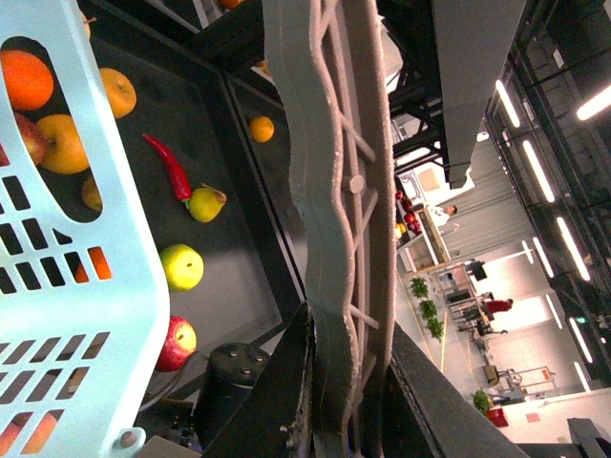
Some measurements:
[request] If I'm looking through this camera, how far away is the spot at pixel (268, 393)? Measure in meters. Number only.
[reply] 0.065
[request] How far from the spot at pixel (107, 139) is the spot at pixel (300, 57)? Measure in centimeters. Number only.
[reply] 18.8
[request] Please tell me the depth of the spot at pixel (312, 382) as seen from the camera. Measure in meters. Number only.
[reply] 0.076
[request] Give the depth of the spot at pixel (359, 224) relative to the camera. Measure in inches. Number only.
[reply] 2.7
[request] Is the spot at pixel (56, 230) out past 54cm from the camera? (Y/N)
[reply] N.
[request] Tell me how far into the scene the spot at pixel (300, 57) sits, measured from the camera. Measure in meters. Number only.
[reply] 0.064
